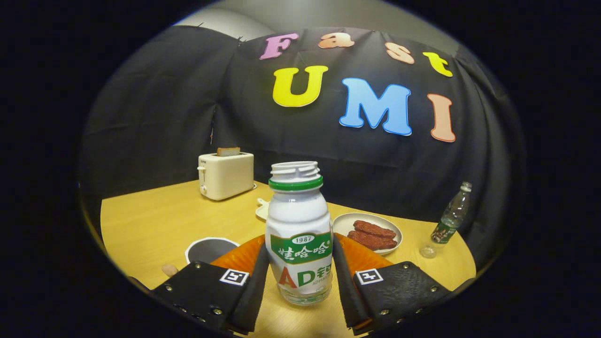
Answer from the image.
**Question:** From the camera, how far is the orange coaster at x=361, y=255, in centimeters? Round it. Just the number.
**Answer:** 9

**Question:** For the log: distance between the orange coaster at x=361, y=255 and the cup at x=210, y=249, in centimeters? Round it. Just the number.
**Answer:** 20

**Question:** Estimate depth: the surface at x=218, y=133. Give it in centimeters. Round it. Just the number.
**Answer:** 104

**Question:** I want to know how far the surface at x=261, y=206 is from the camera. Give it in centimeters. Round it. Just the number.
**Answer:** 51

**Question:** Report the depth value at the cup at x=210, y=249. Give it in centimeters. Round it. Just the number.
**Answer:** 17

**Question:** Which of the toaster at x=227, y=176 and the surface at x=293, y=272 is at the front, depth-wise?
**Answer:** surface at x=293, y=272

